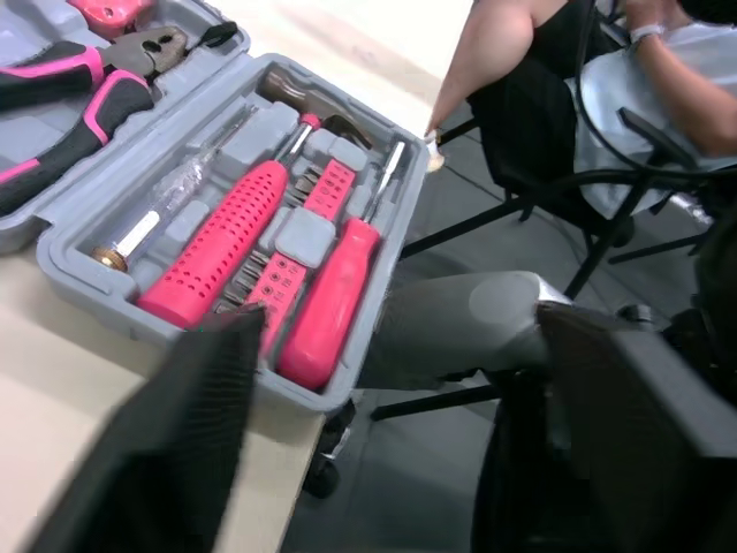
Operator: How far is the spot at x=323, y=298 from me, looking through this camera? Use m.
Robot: The spot at x=323, y=298 sits about 0.188 meters away.
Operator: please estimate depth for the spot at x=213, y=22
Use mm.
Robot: Approximately 263 millimeters.
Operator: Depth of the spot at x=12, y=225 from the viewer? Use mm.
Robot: Somewhere near 150 millimeters.
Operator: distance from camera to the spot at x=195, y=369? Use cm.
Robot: Estimated at 7.2 centimeters.
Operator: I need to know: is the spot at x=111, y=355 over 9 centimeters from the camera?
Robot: Yes
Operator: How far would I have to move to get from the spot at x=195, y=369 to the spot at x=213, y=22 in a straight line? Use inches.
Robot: Around 10.2 inches, point to point.
